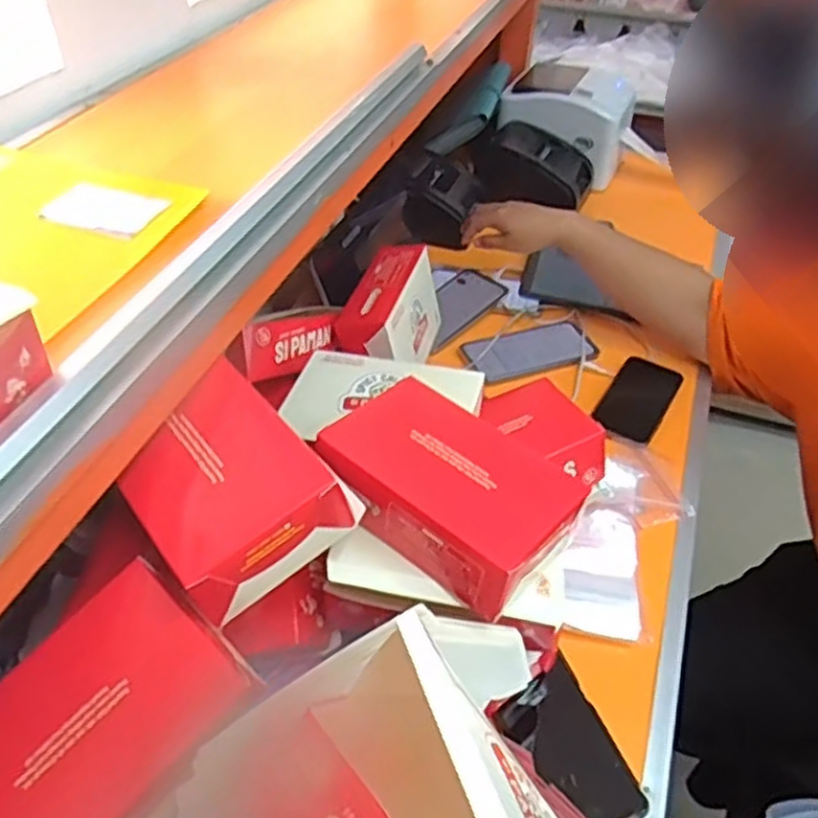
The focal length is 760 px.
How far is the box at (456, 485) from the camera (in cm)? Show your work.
Edge pixels: (353, 409), (544, 557)
Actual span: about 18.3 cm
Span in pixels = sqrt((544 - 353)^2 + (557 - 409)^2) = 242 px
Depth = focal length * actual span / span in pixels = 760 * 18.3 / 242 = 57.5 cm
